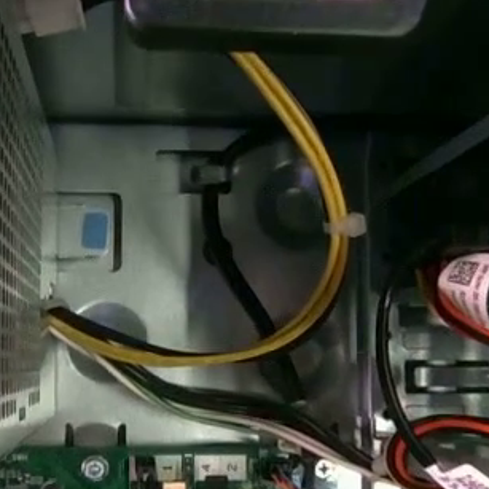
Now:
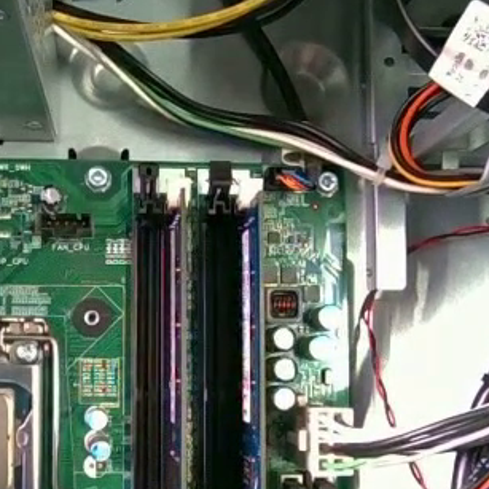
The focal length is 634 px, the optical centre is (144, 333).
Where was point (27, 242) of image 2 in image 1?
out of view
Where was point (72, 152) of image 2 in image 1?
[69, 429]
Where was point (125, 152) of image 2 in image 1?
[122, 428]
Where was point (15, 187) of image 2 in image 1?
[12, 477]
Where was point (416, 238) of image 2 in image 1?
out of view
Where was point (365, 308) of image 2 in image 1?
out of view
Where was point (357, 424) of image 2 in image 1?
out of view
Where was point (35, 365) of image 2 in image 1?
out of view
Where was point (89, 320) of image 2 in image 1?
out of view
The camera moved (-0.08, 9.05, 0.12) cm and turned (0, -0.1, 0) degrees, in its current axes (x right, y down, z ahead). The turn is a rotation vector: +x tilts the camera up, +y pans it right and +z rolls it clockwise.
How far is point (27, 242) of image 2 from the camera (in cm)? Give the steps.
Match in image 1: out of view, so can't triangulate
Depth by eye ≈ 19.6 cm
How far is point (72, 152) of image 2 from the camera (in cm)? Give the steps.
Match in image 1: (69, 429)
Lens distortion: small
Corrected for the turn = (69, 429) rotated by (0, 0.1, 0) degrees = (70, 429)
Parallax in y = 429 - 152 = 277 px
Pixels from centre = 429 - 333 = 96 px
Depth = (focal length · move down - pixels from centre · move ahead) / parallax = (634 · 9.05 - 96 · 0.12) / 277 = (5737.7 - 11.52) / 277 = 5726.18 / 277 = 20.7 cm
